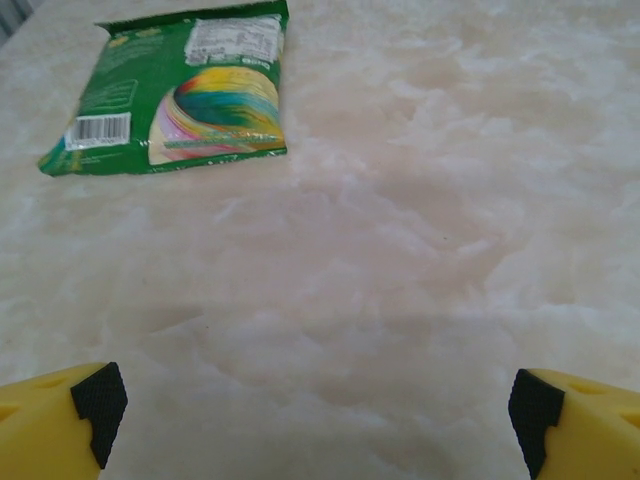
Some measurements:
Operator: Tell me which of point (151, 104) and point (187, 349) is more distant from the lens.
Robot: Point (151, 104)
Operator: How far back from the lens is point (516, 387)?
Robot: 9.0 centimetres
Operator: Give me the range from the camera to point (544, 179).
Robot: 19.1 centimetres
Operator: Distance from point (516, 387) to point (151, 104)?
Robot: 21.4 centimetres
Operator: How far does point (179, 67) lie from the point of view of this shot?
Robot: 23.3 centimetres
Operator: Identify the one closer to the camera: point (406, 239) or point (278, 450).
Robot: Point (278, 450)
